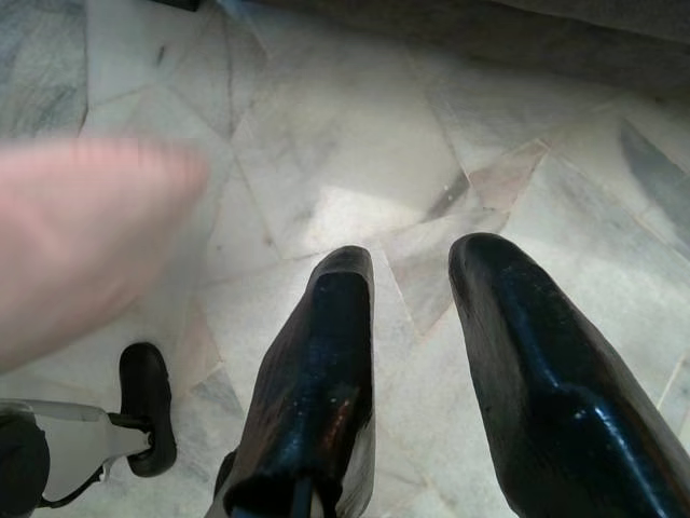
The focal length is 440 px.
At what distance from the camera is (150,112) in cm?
73.1

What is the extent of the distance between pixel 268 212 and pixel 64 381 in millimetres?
413

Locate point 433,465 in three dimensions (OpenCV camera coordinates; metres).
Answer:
(0.136, 0.325, 0.637)

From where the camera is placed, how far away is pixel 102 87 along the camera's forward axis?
746 mm

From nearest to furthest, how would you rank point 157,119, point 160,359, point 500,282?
point 500,282 < point 160,359 < point 157,119

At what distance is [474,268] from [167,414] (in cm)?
66.1

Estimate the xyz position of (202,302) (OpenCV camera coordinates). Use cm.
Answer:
(-21.9, 8.5, 67.3)

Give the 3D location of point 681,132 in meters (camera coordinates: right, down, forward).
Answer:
(0.562, -0.189, 0.711)

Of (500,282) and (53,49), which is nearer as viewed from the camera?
(500,282)

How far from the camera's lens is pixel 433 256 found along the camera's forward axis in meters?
0.687

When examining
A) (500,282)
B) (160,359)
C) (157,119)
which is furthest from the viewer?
(157,119)

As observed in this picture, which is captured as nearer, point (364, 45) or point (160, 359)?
point (160, 359)

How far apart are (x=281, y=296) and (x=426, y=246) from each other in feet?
0.790

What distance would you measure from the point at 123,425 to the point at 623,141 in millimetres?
853

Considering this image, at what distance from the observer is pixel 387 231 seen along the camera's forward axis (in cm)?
68.8

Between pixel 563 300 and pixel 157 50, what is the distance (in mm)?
845

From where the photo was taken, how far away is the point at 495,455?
7.6 centimetres

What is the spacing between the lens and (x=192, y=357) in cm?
66.3

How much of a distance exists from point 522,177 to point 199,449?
2.170 ft

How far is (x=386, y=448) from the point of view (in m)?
0.641

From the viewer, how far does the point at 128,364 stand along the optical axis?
0.633 meters

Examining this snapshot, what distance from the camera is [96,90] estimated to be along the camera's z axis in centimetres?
74.5

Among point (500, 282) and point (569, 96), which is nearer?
point (500, 282)
